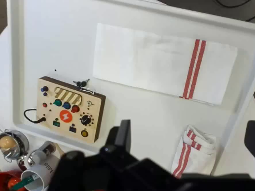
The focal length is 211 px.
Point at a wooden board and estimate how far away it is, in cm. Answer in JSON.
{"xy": [73, 117], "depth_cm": 60.2}
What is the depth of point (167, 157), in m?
0.61
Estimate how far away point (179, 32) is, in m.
0.49
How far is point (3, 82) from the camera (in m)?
0.66
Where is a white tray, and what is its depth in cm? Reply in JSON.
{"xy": [135, 115], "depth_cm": 59.2}
